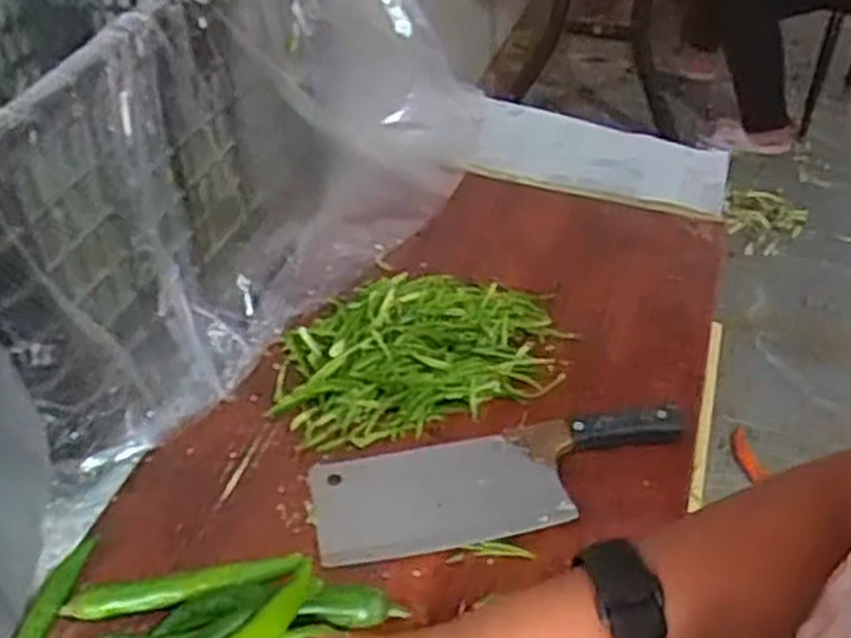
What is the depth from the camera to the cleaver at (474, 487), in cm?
66.1
